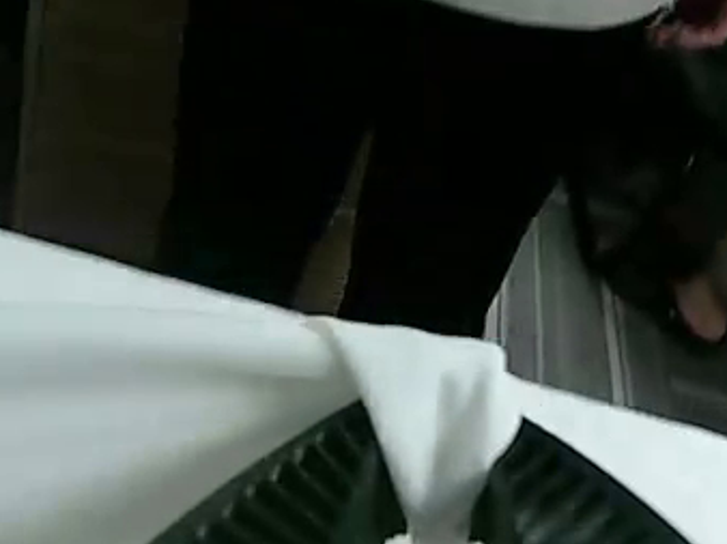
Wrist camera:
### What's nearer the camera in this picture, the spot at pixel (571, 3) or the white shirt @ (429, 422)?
white shirt @ (429, 422)

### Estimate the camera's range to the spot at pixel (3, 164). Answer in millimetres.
1634

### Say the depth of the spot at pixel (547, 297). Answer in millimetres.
1636

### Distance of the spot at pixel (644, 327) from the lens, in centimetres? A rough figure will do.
164

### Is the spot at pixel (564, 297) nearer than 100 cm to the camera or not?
no

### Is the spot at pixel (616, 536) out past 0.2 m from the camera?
no

